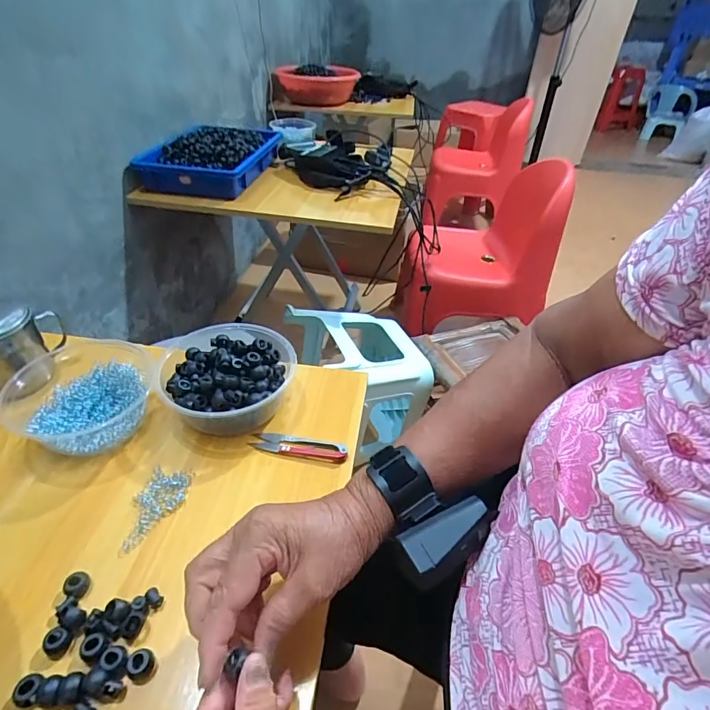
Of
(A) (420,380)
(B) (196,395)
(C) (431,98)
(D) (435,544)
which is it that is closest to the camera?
(D) (435,544)

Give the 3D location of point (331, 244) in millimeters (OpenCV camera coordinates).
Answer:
(-89, -413, 1626)

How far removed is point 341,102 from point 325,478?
5.505ft

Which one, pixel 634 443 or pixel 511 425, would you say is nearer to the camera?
pixel 634 443

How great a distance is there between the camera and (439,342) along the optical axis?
1.041 meters

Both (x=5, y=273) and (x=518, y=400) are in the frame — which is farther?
(x=5, y=273)

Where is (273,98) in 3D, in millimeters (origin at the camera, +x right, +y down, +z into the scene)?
(-304, -954, 1611)

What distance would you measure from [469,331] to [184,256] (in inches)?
31.61

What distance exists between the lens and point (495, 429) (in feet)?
1.072

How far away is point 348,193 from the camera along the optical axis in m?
1.006

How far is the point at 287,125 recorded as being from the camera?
1.204 m

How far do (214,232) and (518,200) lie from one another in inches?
35.54

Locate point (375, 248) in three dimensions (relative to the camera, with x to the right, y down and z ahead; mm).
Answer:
(79, -411, 1679)

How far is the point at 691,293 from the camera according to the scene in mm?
212

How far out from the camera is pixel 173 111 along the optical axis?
41.41 inches

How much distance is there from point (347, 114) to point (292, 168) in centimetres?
84.3

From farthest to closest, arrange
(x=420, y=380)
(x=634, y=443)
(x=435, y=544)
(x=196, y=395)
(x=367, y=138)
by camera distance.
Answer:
1. (x=367, y=138)
2. (x=420, y=380)
3. (x=196, y=395)
4. (x=435, y=544)
5. (x=634, y=443)

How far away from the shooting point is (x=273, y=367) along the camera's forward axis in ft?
1.585

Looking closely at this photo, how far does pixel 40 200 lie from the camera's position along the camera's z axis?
2.395ft

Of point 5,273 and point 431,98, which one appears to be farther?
point 431,98

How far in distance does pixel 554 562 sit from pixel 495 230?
1223mm

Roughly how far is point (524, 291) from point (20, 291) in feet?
3.563

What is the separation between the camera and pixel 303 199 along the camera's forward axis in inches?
40.19
